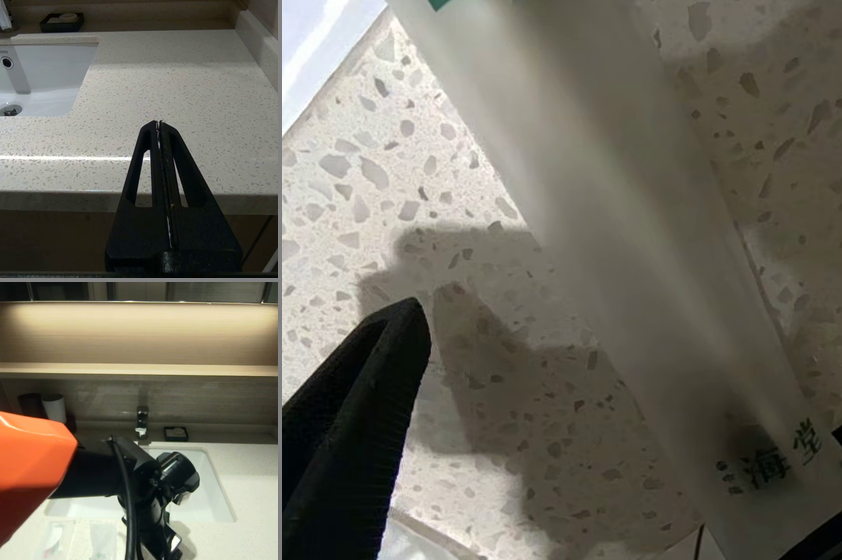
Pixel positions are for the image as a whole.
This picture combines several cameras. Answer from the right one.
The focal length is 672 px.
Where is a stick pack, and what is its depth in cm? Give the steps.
Location: (646, 239)
Opposite edges: (567, 280), (719, 187)
Span in the image = √((719 - 567)² + (280 - 187)²) = 178 px
Real span ≈ 3.4 cm
Distance = focal length × real span / span in the image = 672 × 3.4 / 178 = 12.8 cm
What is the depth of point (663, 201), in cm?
12.1
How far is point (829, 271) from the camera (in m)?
0.137
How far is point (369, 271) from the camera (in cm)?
13.4
